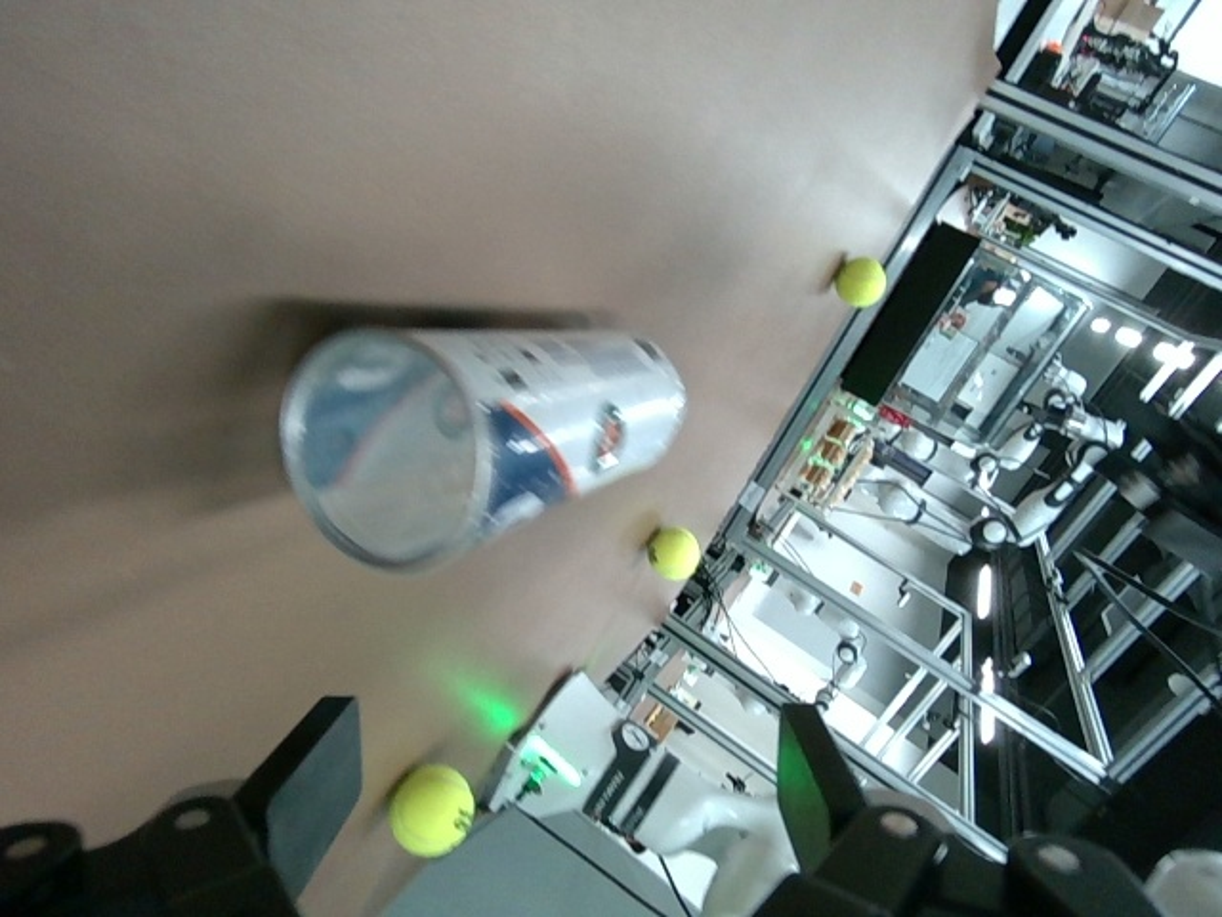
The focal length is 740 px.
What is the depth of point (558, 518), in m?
0.557
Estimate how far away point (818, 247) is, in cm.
81.3
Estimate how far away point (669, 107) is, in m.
0.341
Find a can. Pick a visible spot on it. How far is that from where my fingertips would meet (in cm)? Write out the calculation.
Where the fingertips would meet: at (570, 746), depth: about 16.4 cm
Can: at (426, 440), depth: about 22.8 cm
Ahead = object depth - fingertip depth = 22.8 - 16.4 = 6.4 cm
Right of the fingertips: about -4.8 cm
Down from the fingertips: about -7.0 cm
Total distance = sqrt(ahead^2 + right^2 + down^2) = sqrt(6.4^2 + (-4.8)^2 + (-7.0)^2) = 10.6 cm
